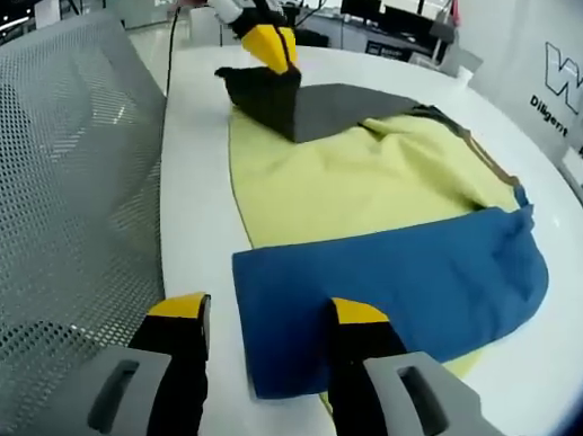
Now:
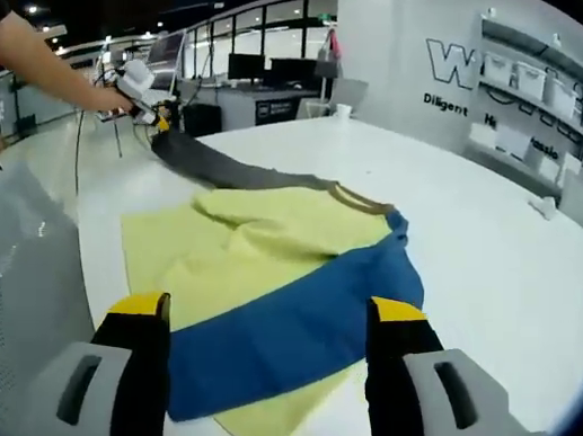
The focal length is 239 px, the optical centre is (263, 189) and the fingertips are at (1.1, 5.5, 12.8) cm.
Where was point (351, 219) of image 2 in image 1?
[489, 175]
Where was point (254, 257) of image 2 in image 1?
[404, 174]
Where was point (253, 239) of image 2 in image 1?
[406, 153]
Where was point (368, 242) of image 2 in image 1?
[506, 208]
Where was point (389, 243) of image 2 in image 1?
[525, 219]
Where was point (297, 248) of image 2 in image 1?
[454, 181]
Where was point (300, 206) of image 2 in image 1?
[446, 140]
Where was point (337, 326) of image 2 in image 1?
[485, 291]
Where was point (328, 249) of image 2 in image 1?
[479, 197]
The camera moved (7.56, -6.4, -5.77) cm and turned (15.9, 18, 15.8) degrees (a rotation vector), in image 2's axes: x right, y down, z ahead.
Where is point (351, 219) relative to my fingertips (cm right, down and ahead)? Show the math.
Match in image 1: (489, 175)
Lens distortion: too large to triangulate
Estimated depth ≈ 35.5 cm
Right of the camera ≈ 13.7 cm
Down from the camera ≈ 4.6 cm
Offset = (right, down, depth) − fingertips = (13.7, 4.6, 35.5) − (1.1, 5.5, 12.8) = (12.6, -0.9, 22.7) cm
Between the fingers? no
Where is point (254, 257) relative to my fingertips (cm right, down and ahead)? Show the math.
Match in image 1: (404, 174)
Lens distortion: too large to triangulate
Estimated depth ≈ 28.6 cm
Right of the camera ≈ -1.2 cm
Down from the camera ≈ 8.3 cm
Offset = (right, down, depth) − fingertips = (-1.2, 8.3, 28.6) − (1.1, 5.5, 12.8) = (-2.3, 2.8, 15.8) cm
Between the fingers? no
